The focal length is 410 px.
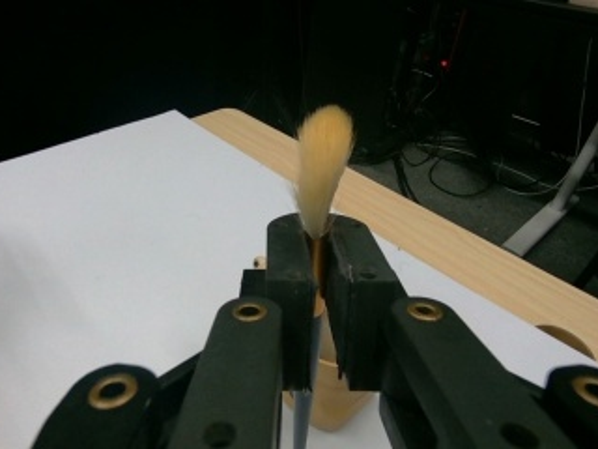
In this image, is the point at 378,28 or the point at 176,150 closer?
the point at 176,150

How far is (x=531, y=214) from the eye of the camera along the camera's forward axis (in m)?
1.526

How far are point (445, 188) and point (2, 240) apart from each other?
1.545 meters

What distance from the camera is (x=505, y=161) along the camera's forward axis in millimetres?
1803

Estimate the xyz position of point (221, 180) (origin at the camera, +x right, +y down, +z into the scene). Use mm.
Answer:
(-89, -50, 461)

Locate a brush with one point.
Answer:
[324, 163]

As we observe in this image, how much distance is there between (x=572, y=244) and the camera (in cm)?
140.4

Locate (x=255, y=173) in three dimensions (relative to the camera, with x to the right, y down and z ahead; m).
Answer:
(-0.052, -0.060, 0.476)

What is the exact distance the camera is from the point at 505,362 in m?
0.300

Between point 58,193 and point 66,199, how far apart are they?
0.60 inches

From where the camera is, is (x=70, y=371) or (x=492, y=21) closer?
(x=70, y=371)

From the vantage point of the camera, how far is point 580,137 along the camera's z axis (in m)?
1.489

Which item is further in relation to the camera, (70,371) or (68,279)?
(68,279)

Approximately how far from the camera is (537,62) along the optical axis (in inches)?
61.45

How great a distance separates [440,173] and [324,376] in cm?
163.7

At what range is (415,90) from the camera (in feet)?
5.868

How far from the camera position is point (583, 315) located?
365 millimetres

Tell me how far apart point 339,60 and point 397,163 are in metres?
0.485
